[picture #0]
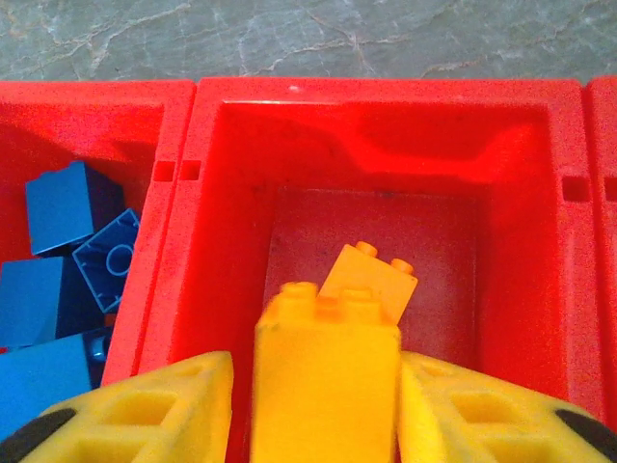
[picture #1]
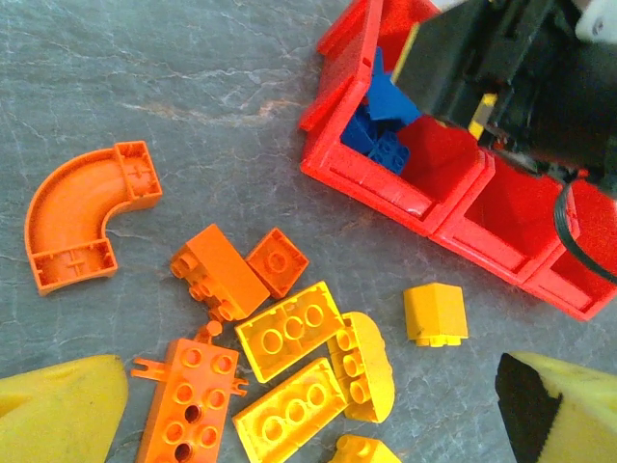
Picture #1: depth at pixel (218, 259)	0.191m
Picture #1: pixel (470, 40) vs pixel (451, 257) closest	pixel (470, 40)
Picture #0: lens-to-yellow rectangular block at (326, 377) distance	0.081m
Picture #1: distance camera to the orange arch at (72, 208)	0.179m
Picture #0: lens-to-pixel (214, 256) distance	0.127m
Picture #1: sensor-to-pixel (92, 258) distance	0.175m
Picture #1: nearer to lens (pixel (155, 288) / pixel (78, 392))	pixel (78, 392)
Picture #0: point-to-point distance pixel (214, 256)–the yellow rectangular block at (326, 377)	0.063m
